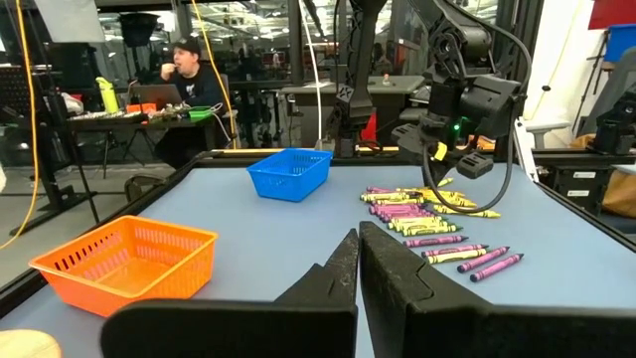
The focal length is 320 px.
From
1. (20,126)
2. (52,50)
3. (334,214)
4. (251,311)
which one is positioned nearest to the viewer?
(251,311)

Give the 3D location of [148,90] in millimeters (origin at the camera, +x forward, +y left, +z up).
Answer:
(2206, 1189, 630)

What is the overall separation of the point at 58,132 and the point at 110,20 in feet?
6.114

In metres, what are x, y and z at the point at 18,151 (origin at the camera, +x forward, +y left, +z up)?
(2.730, 2.591, 0.263)

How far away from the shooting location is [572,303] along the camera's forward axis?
1.061 feet

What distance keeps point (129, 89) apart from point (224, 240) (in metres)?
2.241

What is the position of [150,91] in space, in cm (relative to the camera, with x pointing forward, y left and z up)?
(220.8, 117.6, 62.4)

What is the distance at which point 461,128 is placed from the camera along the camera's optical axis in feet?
1.656

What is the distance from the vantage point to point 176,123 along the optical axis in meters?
1.907

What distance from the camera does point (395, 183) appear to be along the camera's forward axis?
645mm

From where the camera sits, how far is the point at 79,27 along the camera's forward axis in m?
2.854

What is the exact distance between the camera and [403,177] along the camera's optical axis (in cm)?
67.3

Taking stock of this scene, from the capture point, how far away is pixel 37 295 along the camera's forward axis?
35.9 cm

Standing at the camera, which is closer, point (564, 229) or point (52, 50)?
point (564, 229)

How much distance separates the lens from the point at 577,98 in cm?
234.9

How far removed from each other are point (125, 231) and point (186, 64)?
2002mm

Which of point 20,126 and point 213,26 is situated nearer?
point 20,126

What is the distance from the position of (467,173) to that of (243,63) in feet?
10.586

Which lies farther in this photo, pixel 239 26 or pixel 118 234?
pixel 239 26

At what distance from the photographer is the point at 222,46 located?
3.259 m

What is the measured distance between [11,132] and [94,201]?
2.438 ft

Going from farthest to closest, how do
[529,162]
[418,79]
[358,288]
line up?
[418,79] → [529,162] → [358,288]

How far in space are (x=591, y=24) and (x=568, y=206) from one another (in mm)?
2316
